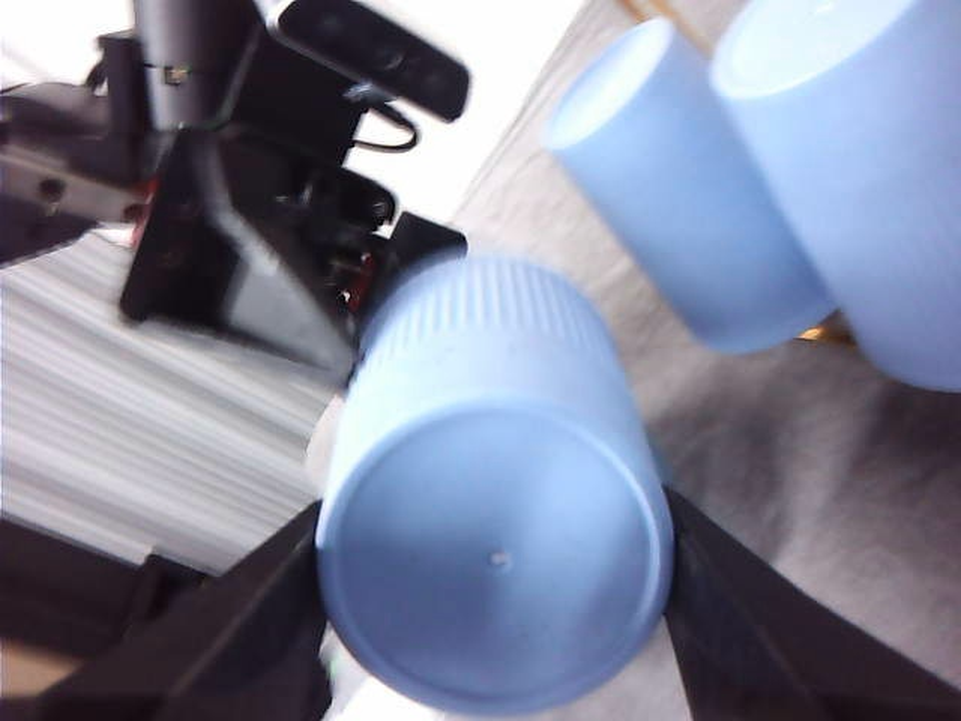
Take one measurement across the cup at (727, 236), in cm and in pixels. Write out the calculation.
True size ≈ 12.6 cm
Edge pixels: (595, 62), (799, 331)
Size in the image = √((799 − 595)² + (331 − 62)²) = 338 px
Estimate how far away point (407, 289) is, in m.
0.16
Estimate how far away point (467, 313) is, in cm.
13.1
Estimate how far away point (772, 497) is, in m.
0.28
